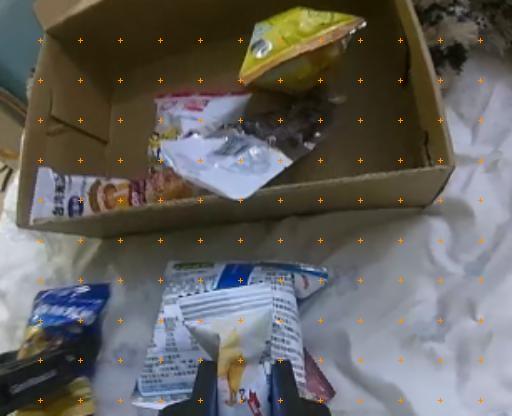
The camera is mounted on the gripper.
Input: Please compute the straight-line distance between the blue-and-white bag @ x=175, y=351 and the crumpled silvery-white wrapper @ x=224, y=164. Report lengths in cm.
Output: 10.1
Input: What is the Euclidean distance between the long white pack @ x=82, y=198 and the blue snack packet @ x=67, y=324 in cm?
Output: 9.9
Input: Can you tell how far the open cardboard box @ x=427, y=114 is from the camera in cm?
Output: 19.4
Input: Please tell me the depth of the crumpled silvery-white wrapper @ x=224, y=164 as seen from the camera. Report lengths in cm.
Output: 20.5
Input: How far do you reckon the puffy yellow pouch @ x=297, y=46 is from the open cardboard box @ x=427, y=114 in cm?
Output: 8.8
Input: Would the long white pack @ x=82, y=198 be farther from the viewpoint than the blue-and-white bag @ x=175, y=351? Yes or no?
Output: yes
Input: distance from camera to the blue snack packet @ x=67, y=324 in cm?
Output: 21.8
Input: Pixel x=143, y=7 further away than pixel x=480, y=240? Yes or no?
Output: yes
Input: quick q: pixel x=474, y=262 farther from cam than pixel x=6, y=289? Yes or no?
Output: no
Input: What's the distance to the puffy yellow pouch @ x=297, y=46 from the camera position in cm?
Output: 22.3
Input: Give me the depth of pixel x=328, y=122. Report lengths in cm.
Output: 25.4
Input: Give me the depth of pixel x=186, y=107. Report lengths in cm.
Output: 27.5
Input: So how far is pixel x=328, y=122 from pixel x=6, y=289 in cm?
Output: 35.1
